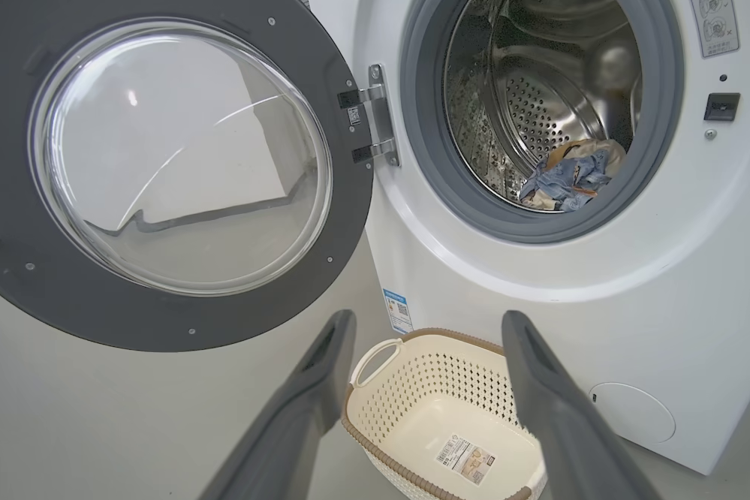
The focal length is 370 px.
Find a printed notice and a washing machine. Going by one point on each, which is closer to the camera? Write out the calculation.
Printed notice: at (465, 458), depth ~ 52.3 cm
Washing machine: at (188, 133), depth ~ 36.8 cm
Compare the depths: 36.8 < 52.3
Closer: washing machine
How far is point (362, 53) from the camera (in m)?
0.462
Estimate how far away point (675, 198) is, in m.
0.327
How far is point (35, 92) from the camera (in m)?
0.292
